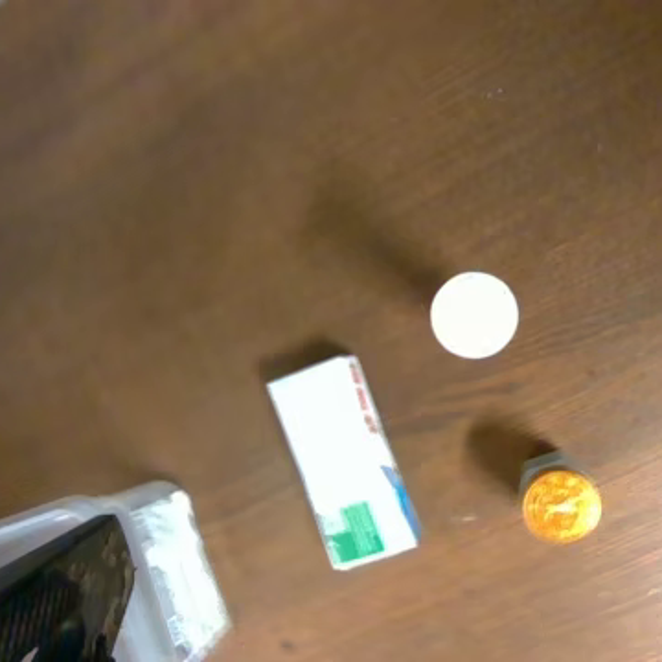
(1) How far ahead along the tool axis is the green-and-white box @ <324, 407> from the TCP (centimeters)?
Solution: 23.5 cm
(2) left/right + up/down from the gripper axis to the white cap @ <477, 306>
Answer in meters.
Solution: right 0.024 m, down 0.021 m
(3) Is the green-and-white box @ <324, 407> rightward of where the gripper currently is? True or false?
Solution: false
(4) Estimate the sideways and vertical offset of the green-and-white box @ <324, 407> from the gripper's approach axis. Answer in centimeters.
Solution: left 5.6 cm, down 12.0 cm
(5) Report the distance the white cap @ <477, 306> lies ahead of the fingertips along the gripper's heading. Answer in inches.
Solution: 6.0 in
